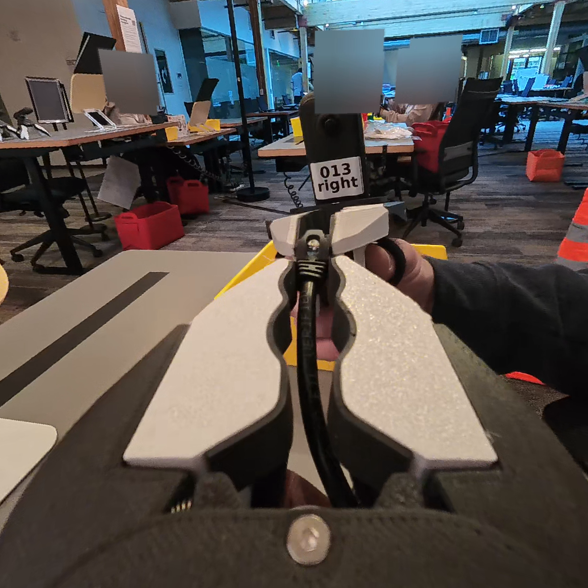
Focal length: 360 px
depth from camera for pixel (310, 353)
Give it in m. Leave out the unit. 0.119
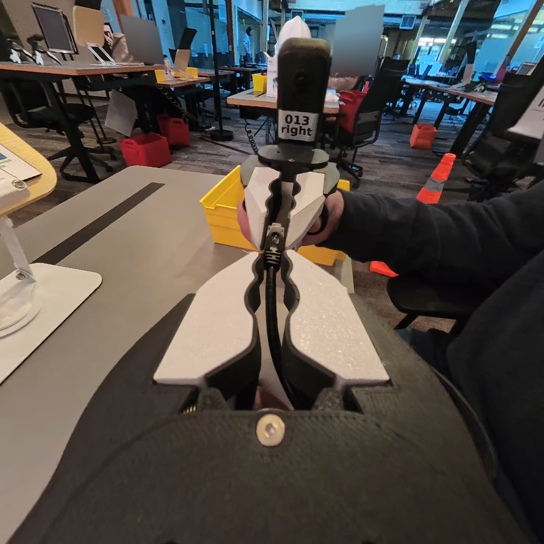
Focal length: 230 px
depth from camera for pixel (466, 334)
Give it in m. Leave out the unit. 0.285
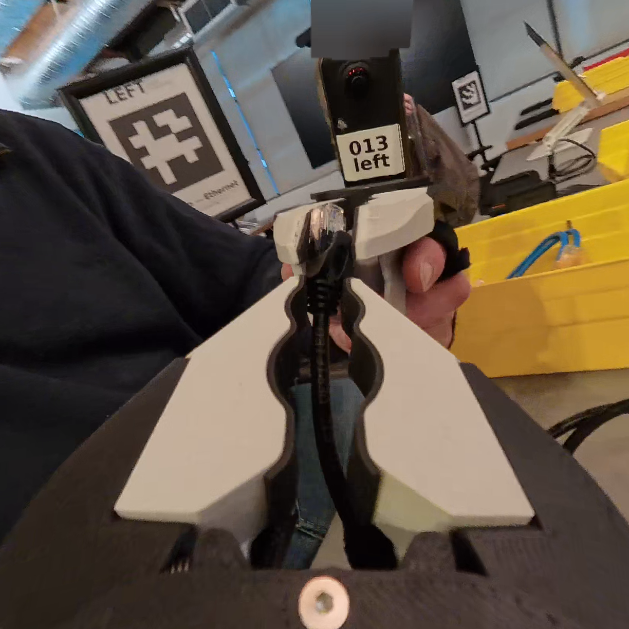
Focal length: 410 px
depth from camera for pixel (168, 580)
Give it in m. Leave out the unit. 0.052
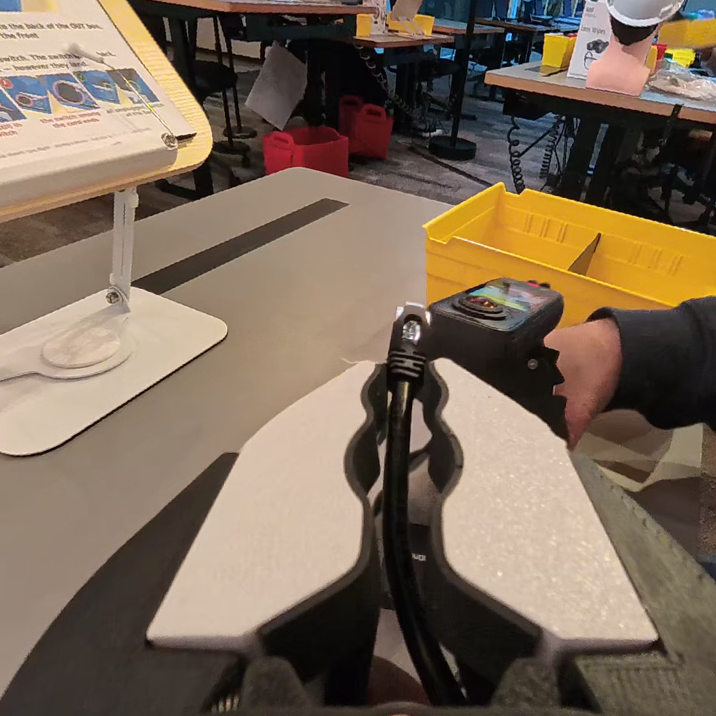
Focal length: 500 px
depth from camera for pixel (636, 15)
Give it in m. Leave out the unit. 1.442
